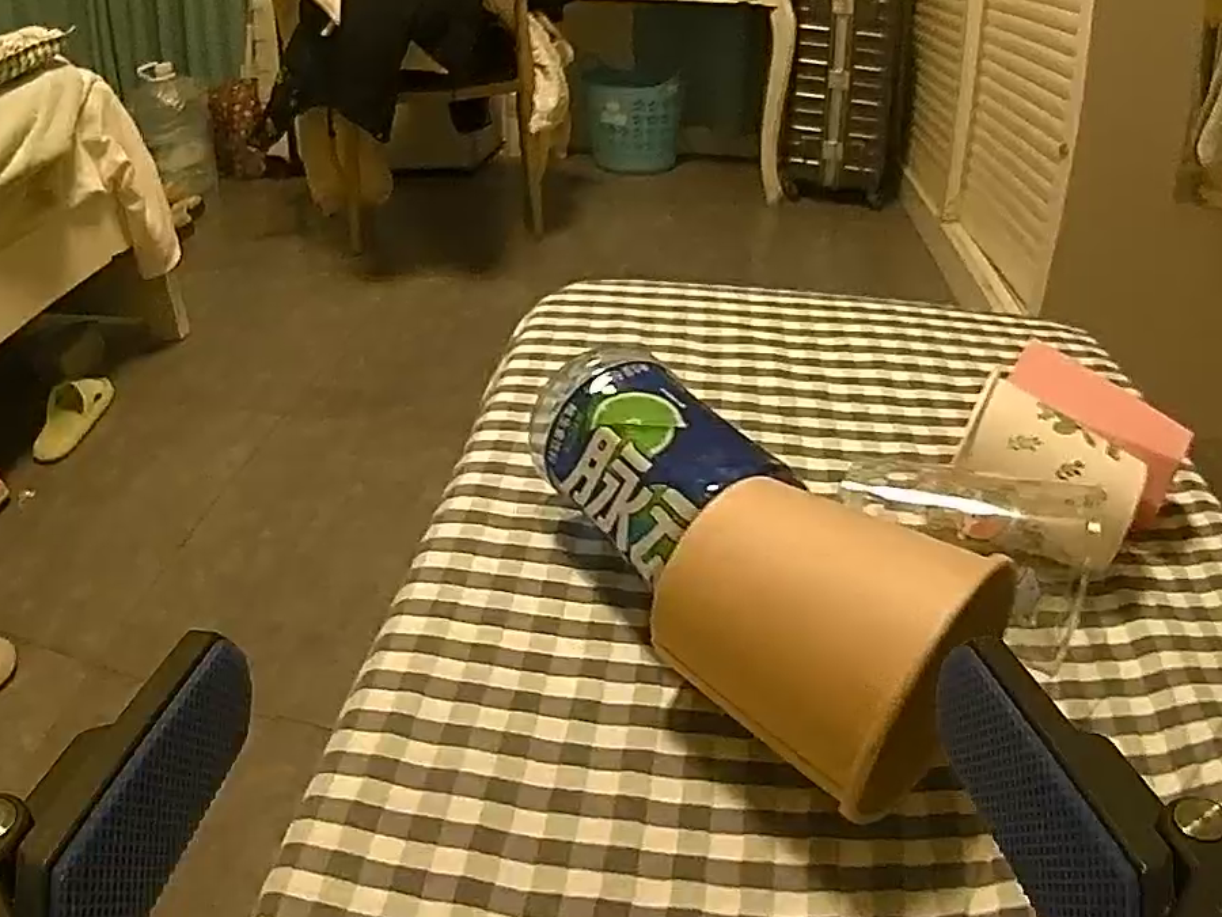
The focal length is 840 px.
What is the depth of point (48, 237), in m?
1.17
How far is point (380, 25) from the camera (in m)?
1.46
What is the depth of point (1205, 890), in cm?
5.2
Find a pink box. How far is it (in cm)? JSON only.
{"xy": [1042, 371], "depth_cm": 35.0}
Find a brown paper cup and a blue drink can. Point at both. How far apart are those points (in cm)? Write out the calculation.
Brown paper cup: at (808, 616), depth ≈ 21.4 cm
Blue drink can: at (626, 444), depth ≈ 30.1 cm
Difference across the image ≈ 6.2 cm
Depth difference = 30.1 - 21.4 = 8.7 cm
Total distance = sqrt(difference across the image^2 + depth difference^2) = sqrt(6.2^2 + 8.7^2) = 10.7 cm
